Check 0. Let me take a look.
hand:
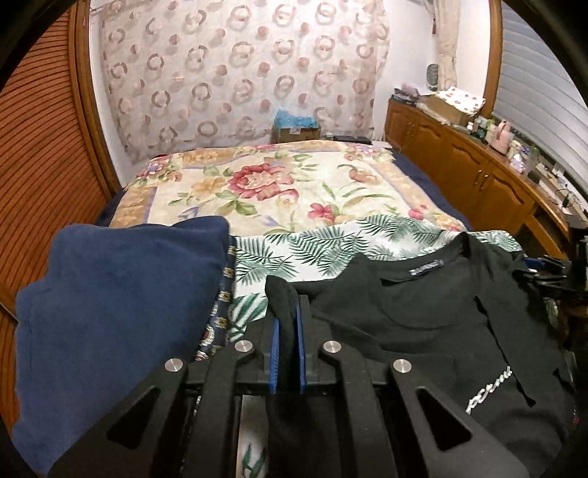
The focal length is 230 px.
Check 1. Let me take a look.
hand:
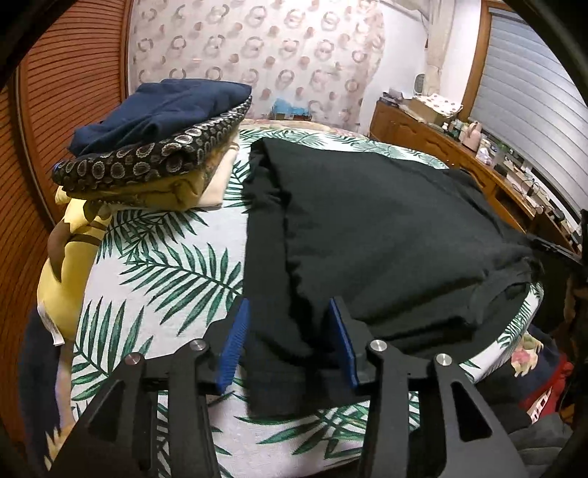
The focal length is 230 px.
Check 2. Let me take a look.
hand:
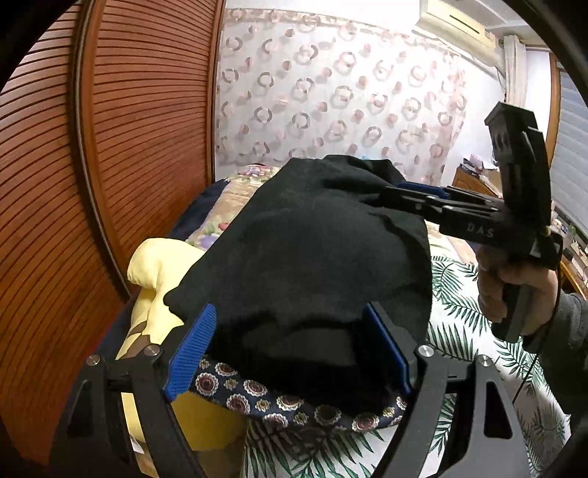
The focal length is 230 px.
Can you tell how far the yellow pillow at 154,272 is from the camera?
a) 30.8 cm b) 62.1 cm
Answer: a) 30.8 cm
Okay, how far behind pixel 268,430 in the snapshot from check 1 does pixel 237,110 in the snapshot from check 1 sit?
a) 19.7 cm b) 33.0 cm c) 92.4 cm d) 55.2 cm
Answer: a) 19.7 cm
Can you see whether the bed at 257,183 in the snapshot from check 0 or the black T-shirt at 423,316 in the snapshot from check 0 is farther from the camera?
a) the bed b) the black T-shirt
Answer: a) the bed
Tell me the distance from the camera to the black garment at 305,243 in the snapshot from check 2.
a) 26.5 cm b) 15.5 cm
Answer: b) 15.5 cm
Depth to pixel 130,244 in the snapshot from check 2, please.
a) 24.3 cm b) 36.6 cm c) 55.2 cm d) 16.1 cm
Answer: c) 55.2 cm
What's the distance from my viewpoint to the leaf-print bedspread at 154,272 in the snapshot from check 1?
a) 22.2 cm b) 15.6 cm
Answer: b) 15.6 cm
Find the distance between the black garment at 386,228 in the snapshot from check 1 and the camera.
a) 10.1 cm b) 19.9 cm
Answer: b) 19.9 cm
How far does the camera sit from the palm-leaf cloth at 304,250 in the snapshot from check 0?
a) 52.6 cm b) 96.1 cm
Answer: a) 52.6 cm
